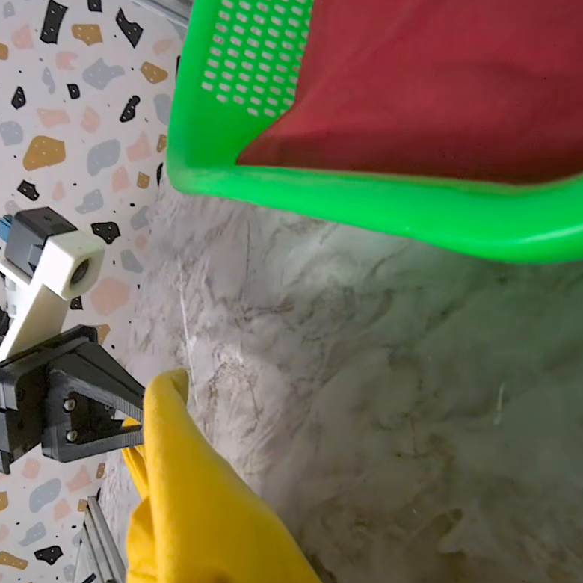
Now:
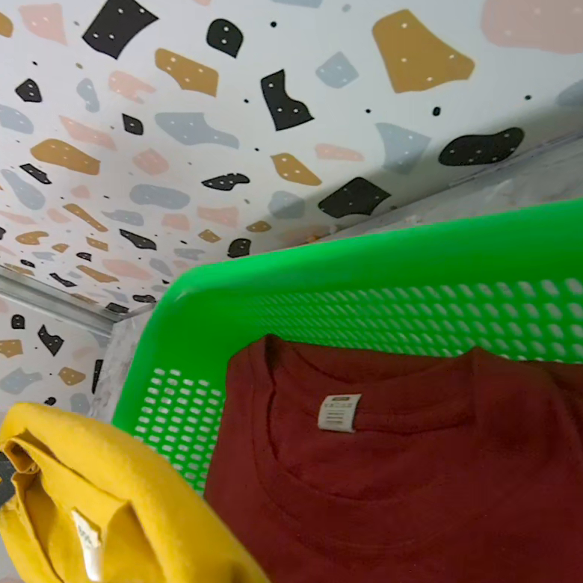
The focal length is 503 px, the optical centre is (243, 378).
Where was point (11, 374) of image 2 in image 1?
[93, 65]
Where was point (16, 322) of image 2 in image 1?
[93, 3]
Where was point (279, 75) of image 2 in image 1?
out of view
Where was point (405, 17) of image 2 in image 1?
out of view
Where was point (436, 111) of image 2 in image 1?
out of view
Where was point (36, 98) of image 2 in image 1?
out of view
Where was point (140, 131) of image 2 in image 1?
out of view
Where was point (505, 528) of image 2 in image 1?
out of view
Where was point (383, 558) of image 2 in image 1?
out of view
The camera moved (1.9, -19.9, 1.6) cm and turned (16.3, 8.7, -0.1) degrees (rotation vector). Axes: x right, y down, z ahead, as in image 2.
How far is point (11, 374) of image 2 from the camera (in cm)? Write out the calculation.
Same point in image 1: (93, 65)
Lens distortion: small, but non-square pixels can throw off triangulation
Estimated depth ≈ 74.9 cm
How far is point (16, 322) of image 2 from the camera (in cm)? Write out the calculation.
Same point in image 1: (93, 3)
Lens distortion: small, but non-square pixels can throw off triangulation
Estimated depth ≈ 75.2 cm
